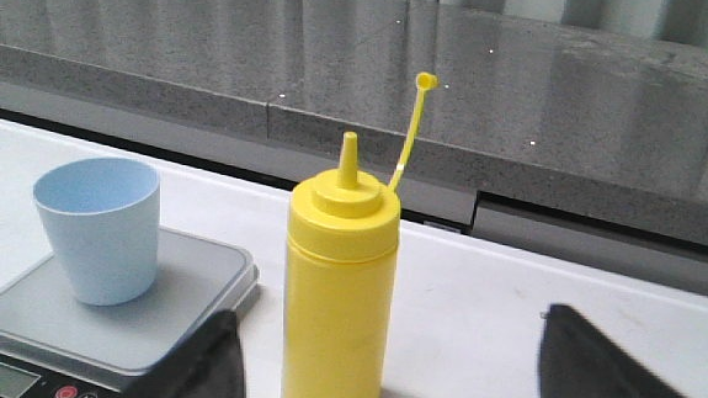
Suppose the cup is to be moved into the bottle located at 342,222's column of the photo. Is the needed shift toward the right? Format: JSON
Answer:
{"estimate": "yes"}
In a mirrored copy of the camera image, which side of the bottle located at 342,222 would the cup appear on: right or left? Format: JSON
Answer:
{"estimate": "right"}
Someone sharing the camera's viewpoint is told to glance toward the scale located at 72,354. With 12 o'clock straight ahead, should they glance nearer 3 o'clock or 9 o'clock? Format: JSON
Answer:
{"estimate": "9 o'clock"}
